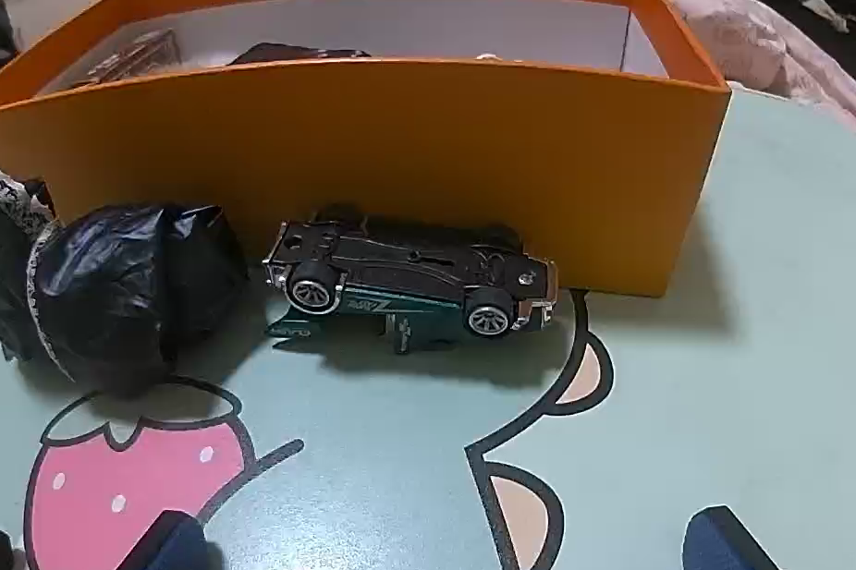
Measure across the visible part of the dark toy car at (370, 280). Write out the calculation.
Actual span ≈ 6.9 cm
Edge pixels: (266, 268), (555, 302)
Span in the image = sqrt((555 - 266)^2 + (302 - 268)^2) = 291 px
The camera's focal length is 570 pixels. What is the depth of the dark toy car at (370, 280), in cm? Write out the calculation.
Depth = focal length * actual span / span in the image = 570 * 6.9 / 291 = 13.5 cm
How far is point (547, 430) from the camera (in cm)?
13.1
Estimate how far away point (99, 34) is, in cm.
19.2
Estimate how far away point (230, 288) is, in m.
0.138
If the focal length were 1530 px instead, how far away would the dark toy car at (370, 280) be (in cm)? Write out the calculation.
Depth = focal length * actual span / span in the image = 1530 * 6.9 / 291 = 36.3 cm
